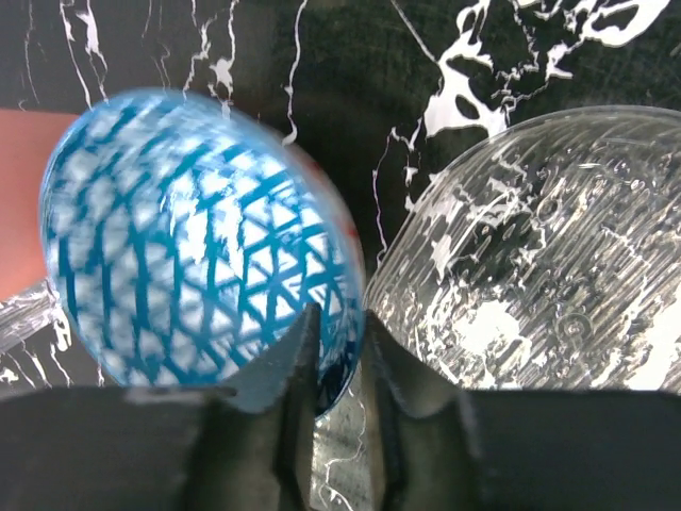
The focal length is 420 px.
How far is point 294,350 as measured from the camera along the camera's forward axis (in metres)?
0.10

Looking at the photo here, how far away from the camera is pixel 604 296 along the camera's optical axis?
144mm

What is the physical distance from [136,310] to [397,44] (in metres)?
0.14

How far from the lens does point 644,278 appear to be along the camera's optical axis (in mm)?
138

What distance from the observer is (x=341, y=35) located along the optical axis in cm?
14.2

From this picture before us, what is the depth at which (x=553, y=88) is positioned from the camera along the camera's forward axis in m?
0.13

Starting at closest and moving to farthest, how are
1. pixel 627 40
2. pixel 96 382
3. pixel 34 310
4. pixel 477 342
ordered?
pixel 627 40 → pixel 477 342 → pixel 34 310 → pixel 96 382

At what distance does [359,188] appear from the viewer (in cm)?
16.0

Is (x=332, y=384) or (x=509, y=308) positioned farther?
(x=509, y=308)

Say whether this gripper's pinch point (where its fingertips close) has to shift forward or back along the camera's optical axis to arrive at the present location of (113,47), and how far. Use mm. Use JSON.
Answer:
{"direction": "forward", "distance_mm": 24}

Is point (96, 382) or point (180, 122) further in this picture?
point (96, 382)

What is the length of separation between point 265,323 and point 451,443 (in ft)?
0.41

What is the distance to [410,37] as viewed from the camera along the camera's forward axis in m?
0.14

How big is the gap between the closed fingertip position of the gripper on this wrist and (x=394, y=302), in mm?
33

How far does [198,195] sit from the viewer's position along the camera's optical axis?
0.503 feet

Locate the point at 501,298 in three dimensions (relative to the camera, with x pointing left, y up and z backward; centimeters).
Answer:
(-5.9, -1.5, -15.7)

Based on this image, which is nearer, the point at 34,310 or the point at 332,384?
the point at 332,384

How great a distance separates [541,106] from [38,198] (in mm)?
173

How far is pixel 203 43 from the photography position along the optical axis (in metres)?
0.16

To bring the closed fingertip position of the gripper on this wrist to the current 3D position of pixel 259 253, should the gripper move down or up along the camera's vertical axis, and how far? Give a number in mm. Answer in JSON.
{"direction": "up", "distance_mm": 22}

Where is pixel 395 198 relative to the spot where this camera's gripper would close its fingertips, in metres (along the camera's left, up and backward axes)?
(-0.021, 0.042, -0.007)

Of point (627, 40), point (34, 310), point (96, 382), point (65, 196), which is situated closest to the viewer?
point (627, 40)

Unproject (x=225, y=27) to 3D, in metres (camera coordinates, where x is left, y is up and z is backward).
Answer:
(0.045, 0.087, -0.155)

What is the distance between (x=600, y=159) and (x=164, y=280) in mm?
160

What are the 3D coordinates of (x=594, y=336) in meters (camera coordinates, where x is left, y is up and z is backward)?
(-0.091, -0.028, -0.151)

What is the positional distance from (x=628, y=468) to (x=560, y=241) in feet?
0.41
